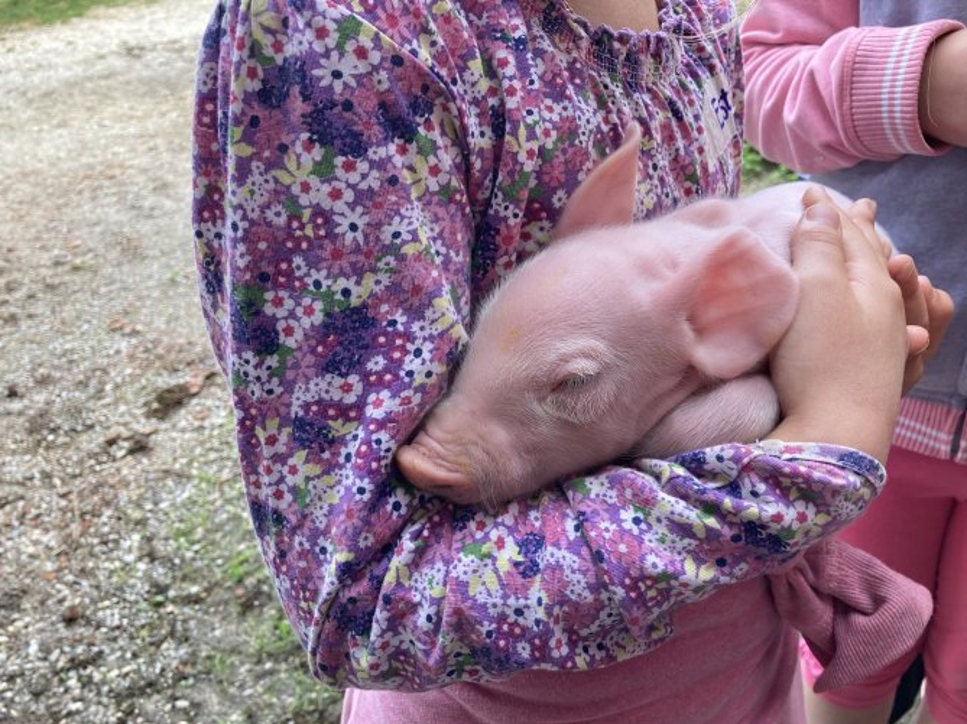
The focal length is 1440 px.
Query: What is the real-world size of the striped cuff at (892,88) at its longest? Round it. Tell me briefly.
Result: I'd put the striped cuff at (892,88) at 3 in.
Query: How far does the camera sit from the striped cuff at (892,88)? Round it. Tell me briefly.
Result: I'd say 32 in.
